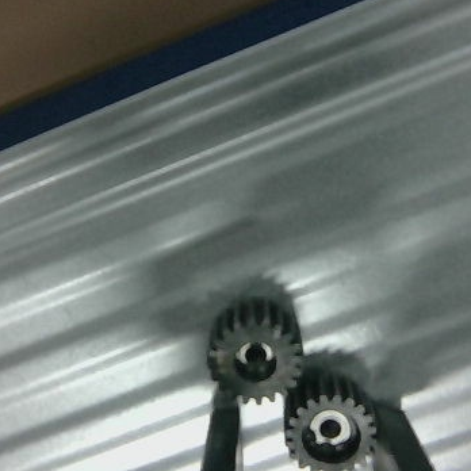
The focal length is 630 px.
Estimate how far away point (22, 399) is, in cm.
15.5
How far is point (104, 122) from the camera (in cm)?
13.9
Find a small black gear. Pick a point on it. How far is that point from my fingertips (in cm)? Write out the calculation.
Where the fingertips would meet: pixel (306, 448), depth ≈ 16.0 cm
Small black gear: pixel (255, 343), depth ≈ 14.0 cm
Ahead = object depth − fingertip depth = 14.0 − 16.0 = -2.0 cm
Right of the fingertips ≈ -1.3 cm
Down from the fingertips ≈ -3.1 cm
Distance = √(ahead² + right² + down²) = √((-2.0)² + (-1.3)² + (-3.1)²) = 3.9 cm
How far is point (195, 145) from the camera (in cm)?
14.0
